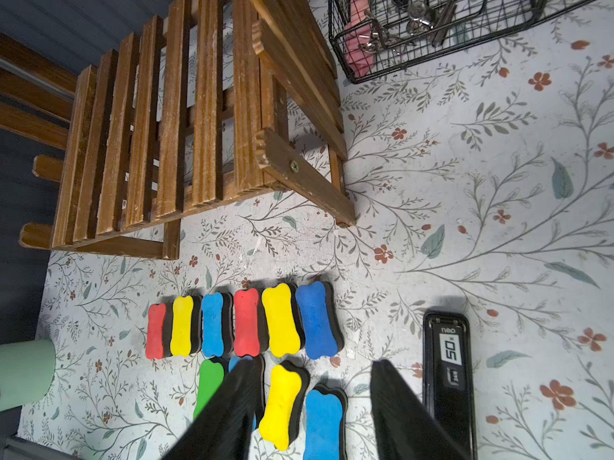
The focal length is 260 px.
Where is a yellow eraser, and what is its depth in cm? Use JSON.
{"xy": [277, 296], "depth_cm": 29.9}
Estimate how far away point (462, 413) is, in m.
0.185
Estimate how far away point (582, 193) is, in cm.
21.5
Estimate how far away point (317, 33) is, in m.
0.287
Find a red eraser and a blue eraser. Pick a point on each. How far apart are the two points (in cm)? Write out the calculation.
Red eraser: pixel (156, 312), depth ≈ 37.8 cm
Blue eraser: pixel (325, 342), depth ≈ 26.3 cm
Difference in the image plane ≈ 24.2 cm
Depth difference = 37.8 - 26.3 = 11.5 cm
Distance = sqrt(difference in the image plane^2 + depth difference^2) = sqrt(24.2^2 + 11.5^2) = 26.8 cm
